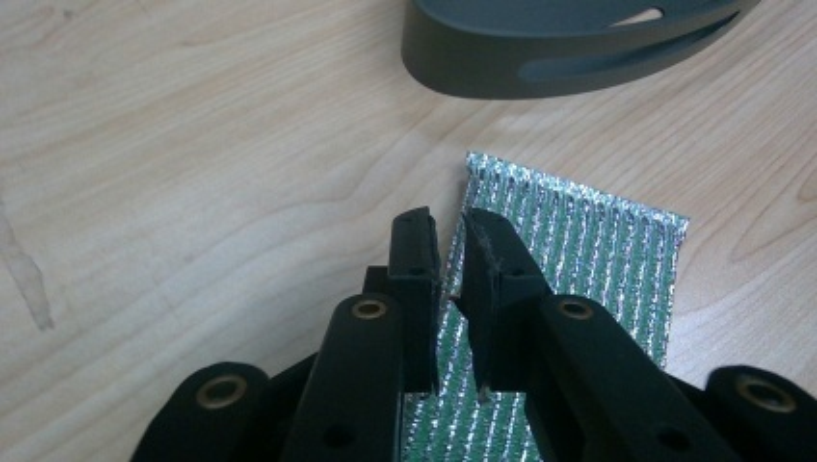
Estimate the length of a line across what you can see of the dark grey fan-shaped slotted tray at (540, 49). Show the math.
Physical span: about 15.2 cm
Opposite edges: (401, 50), (700, 50)
Span in pixels = 700 - 401 = 299 px
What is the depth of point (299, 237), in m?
0.17
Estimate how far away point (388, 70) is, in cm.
20.0
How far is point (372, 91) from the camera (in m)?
0.20
